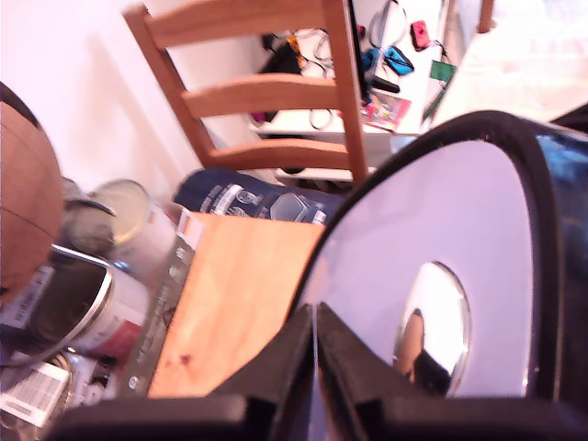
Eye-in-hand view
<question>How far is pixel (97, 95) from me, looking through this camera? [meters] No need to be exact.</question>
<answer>Approximately 0.61 m.</answer>
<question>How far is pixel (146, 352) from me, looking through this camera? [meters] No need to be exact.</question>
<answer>Approximately 0.47 m.</answer>
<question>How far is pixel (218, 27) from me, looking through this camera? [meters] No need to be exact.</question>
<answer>Approximately 0.55 m.</answer>
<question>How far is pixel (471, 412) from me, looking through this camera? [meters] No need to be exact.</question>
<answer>Approximately 0.05 m.</answer>
